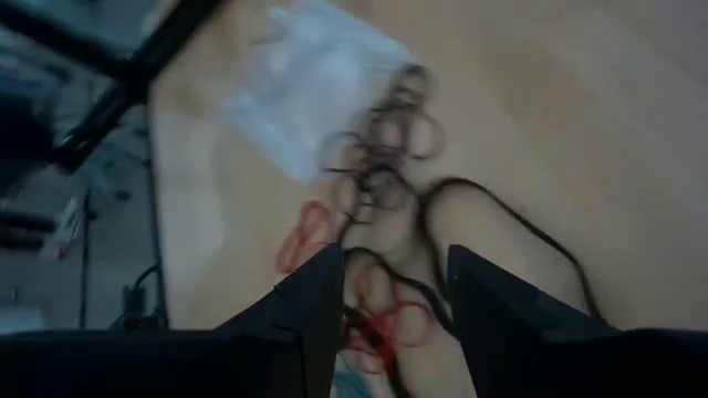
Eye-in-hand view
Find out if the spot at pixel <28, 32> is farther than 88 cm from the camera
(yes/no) No.
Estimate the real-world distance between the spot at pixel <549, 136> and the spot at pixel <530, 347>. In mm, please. 211
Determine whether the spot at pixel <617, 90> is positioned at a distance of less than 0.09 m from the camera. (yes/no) No.
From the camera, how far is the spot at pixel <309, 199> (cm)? 33.7
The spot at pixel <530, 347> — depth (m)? 0.061
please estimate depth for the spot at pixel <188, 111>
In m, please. 0.508
